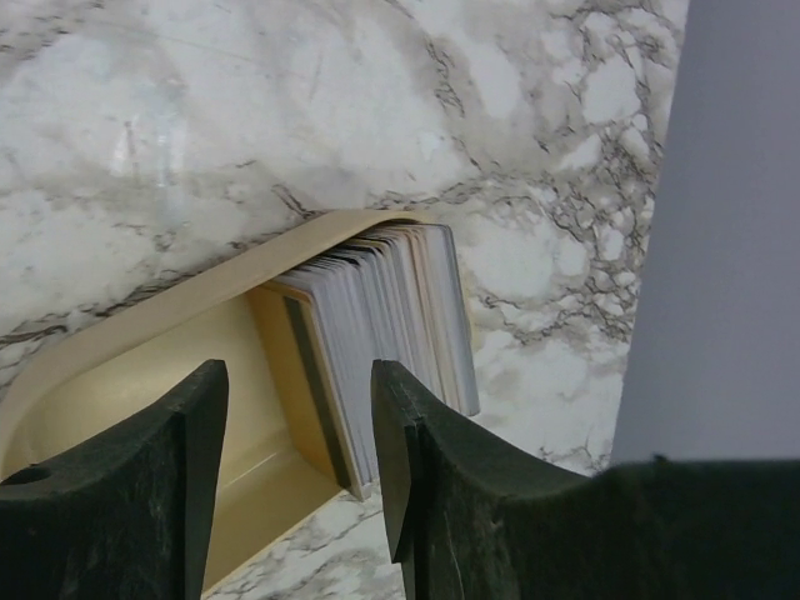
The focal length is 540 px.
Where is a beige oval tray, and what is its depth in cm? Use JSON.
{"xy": [213, 334], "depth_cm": 22.1}
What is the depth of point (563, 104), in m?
0.311
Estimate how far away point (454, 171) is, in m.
0.276
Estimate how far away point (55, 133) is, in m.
0.181
